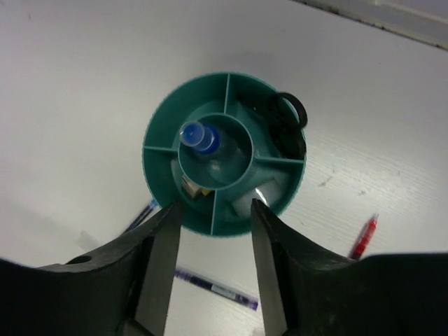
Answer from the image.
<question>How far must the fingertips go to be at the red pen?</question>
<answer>0.232 m</answer>
